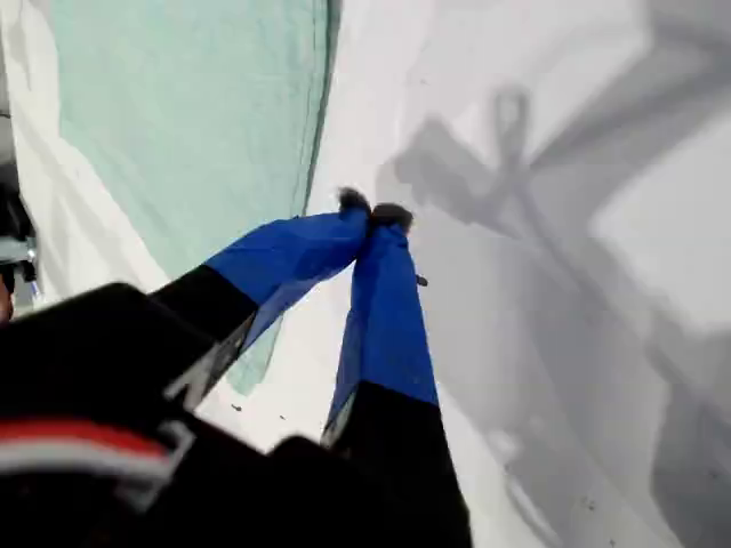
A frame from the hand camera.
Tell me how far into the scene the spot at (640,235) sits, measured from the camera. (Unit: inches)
Approx. 5.1 inches

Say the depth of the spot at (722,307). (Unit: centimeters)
Approx. 12.2 centimeters

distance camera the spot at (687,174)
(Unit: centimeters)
Approx. 11.7 centimeters

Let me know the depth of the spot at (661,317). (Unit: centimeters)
Approx. 13.1 centimeters

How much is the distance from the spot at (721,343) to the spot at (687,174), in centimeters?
Approx. 3.8 centimeters

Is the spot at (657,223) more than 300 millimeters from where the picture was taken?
No

